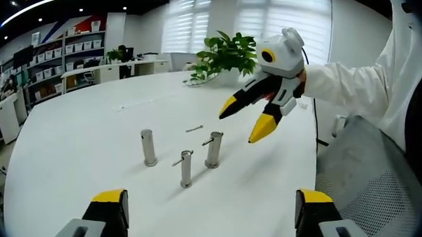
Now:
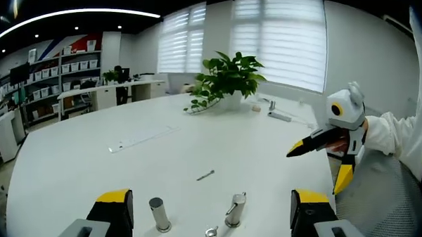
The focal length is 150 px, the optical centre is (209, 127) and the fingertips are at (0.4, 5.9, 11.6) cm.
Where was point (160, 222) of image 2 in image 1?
[148, 156]
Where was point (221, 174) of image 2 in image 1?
[209, 128]
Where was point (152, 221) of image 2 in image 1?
[142, 157]
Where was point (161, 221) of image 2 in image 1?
[149, 154]
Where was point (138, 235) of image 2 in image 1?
[129, 168]
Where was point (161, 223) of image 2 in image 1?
[149, 157]
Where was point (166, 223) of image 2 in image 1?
[153, 157]
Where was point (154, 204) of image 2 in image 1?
[144, 133]
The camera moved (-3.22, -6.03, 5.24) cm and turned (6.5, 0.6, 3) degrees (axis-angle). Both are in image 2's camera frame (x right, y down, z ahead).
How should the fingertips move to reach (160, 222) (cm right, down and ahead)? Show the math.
Match in image 1: (148, 156)
Lens distortion: too large to triangulate
Estimated depth ≈ 17.6 cm
Right of the camera ≈ -7.2 cm
Down from the camera ≈ 13.8 cm
From the fingertips = (right, down, depth) - fingertips = (-7.2, 13.8, 17.6) - (0.4, 5.9, 11.6) = (-7.6, 7.9, 6.0) cm
Between the fingers? no
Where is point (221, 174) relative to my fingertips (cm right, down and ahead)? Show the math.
Match in image 1: (209, 128)
Lens distortion: small
Without the rotation = (209, 128) rotated by (-6.5, -0.6, -3) degrees = (208, 145)
Parallax in y = 145 - 174 = -29 px
Pixels from centre = 145 - 127 = 18 px
Depth = (focal length · move down - pixels from centre · move ahead) / parallax = (150 · (-6.03) - 18 · 5.24) / (-29) = (-904.5 - 94.32) / (-29) = -998.82 / (-29) = 34.4 cm
Right of the camera ≈ 3.0 cm
Down from the camera ≈ 11.1 cm
From the fingertips = (right, down, depth) - fingertips = (3.0, 11.1, 34.4) - (0.4, 5.9, 11.6) = (2.6, 5.2, 22.8) cm
Between the fingers? no
